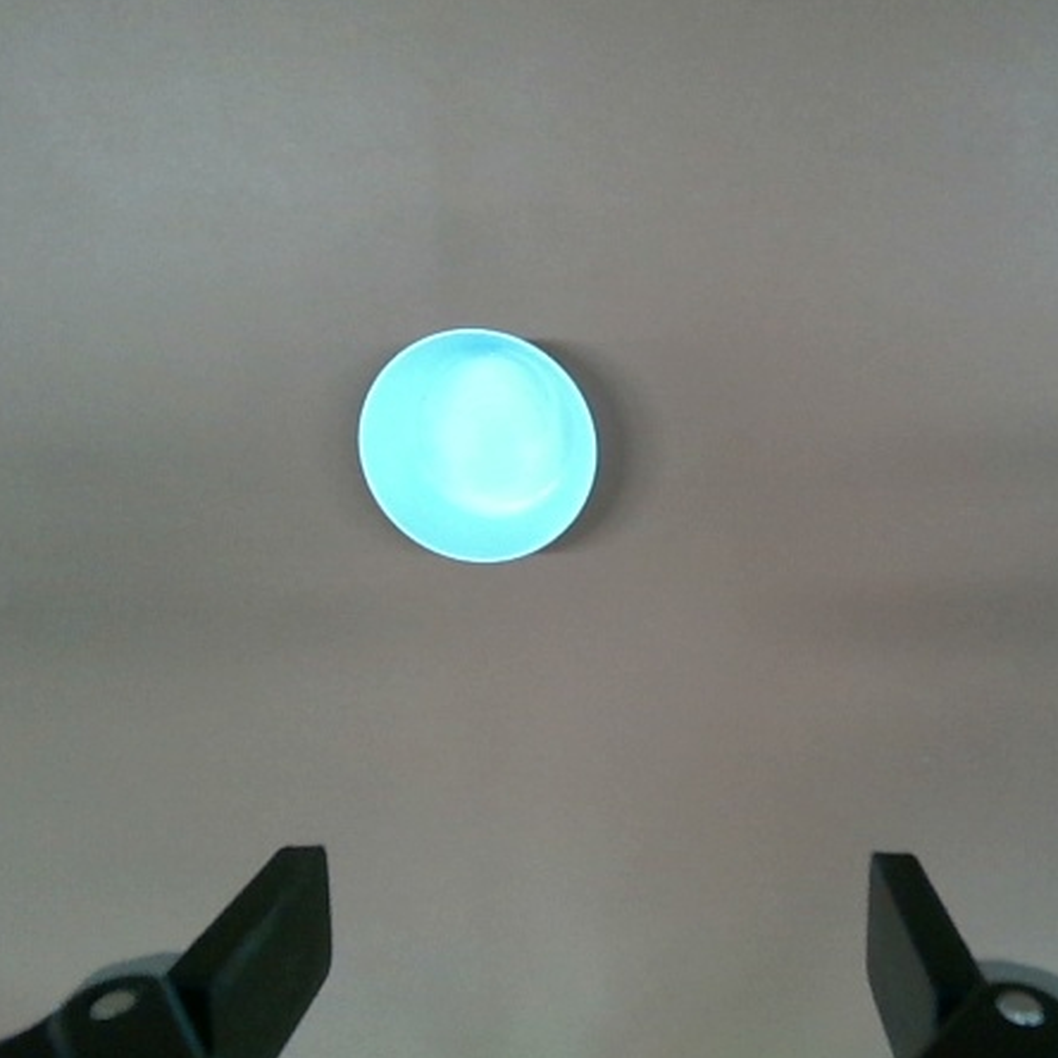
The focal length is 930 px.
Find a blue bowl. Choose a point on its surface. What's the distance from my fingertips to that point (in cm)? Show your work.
Where the fingertips would meet: pixel (607, 873), depth ~ 16.4 cm
Blue bowl: pixel (480, 446), depth ~ 51.0 cm
Forward = object depth - fingertip depth = 51.0 - 16.4 = 34.6 cm
Right of the fingertips ~ -9.3 cm
Down from the fingertips ~ -11.0 cm
Straight-line distance = sqrt(forward**2 + right**2 + down**2) = sqrt(34.6**2 + (-9.3)**2 + (-11.0)**2) = 37.5 cm
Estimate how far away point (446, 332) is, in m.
0.494
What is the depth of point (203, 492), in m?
0.521
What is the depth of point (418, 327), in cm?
49.4
